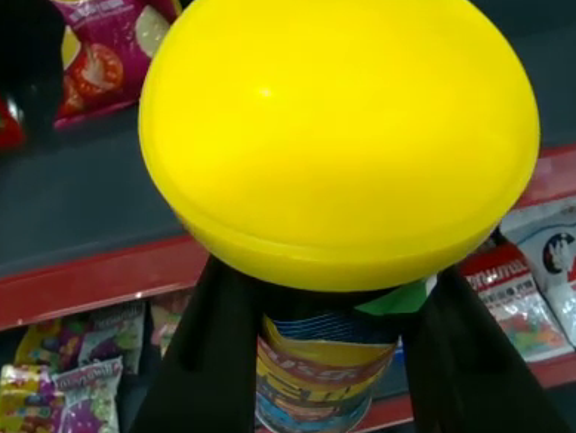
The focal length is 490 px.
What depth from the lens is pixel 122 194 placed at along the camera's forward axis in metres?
0.376

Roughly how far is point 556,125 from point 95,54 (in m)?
0.374

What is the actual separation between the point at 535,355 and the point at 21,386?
2.473 ft

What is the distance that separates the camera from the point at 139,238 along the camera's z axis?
1.109 ft

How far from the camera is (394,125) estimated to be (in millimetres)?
69

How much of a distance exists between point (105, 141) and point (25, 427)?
0.489m

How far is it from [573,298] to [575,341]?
0.060 meters

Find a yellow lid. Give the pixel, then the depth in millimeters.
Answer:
(342,125), 70 millimeters

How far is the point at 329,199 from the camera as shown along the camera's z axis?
0.066 meters

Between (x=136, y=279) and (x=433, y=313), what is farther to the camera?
(x=136, y=279)

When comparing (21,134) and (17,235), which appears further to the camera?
(21,134)

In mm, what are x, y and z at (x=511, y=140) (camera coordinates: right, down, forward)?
(33, -11, 71)

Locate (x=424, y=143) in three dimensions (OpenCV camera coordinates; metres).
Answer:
(0.019, -0.010, 0.068)

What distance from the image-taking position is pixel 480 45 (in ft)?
0.249

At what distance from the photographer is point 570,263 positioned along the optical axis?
0.689 m

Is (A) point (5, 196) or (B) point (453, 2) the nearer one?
(B) point (453, 2)

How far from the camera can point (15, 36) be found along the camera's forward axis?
517mm

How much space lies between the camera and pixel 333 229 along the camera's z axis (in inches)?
2.55
